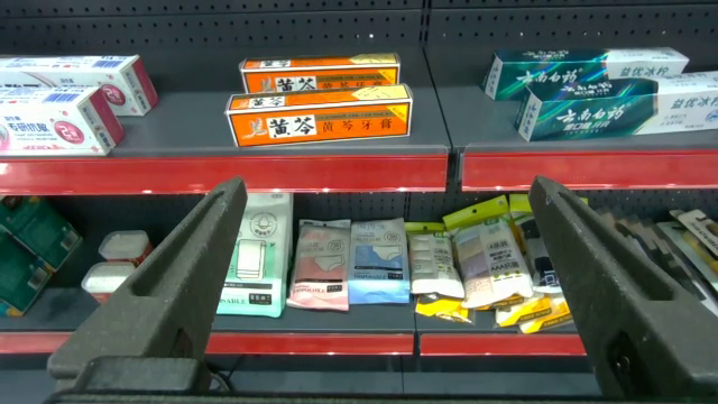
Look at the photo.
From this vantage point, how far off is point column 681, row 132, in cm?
40.2 cm

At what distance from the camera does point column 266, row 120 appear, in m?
0.370 m

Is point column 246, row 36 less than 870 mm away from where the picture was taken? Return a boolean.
True

